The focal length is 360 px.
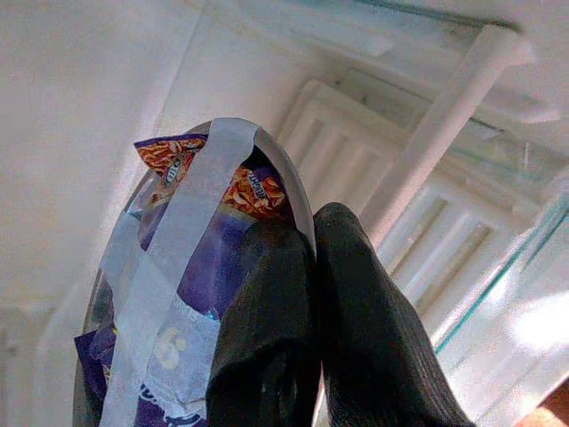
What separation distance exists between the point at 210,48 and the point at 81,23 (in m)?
0.09

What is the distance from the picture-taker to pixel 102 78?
26.2cm

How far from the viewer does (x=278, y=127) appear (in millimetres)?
364

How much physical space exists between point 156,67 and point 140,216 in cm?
15.8

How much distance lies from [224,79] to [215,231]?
23.0 cm

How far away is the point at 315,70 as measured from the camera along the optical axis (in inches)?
13.74

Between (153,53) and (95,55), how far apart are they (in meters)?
0.04

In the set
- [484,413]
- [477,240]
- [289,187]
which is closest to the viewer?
[289,187]

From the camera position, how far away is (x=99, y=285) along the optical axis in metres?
0.19

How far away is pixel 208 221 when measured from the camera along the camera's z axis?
0.383ft

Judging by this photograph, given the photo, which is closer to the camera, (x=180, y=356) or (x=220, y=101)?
(x=180, y=356)

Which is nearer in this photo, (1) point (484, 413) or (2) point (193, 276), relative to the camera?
(2) point (193, 276)

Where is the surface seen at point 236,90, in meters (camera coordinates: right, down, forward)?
(-0.042, -0.106, 0.320)

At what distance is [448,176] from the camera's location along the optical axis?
9.45 inches

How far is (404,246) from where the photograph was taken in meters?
0.25

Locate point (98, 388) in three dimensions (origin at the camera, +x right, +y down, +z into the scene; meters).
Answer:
(-0.083, 0.081, 0.160)

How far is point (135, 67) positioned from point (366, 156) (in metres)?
0.19

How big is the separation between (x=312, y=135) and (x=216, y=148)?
0.21 m

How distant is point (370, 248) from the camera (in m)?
0.07

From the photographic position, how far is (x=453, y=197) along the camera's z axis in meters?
0.23

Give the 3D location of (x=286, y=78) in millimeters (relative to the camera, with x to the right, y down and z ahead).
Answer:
(3, -124, 342)

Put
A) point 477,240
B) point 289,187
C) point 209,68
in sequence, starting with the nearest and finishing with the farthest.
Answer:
point 289,187
point 477,240
point 209,68

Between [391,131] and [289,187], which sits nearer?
[289,187]
